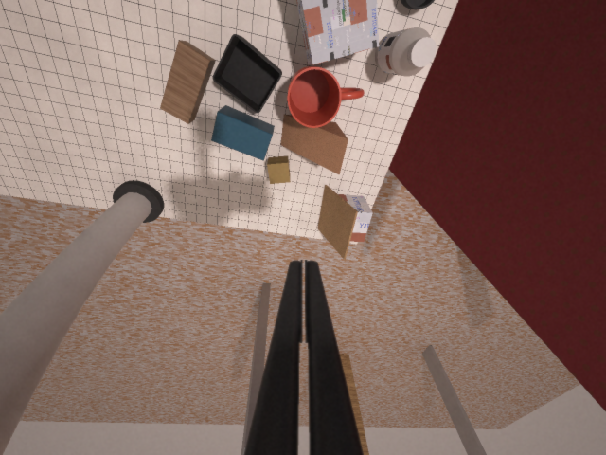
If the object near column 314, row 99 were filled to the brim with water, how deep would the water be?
9.3 centimetres
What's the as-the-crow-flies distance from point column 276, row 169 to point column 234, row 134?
9.6 centimetres
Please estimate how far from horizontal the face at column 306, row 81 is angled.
0 deg
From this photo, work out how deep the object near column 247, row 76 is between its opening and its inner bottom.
4.9 centimetres
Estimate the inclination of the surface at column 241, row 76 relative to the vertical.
90 deg
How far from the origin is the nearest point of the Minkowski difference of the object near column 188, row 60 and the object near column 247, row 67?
1.3 centimetres
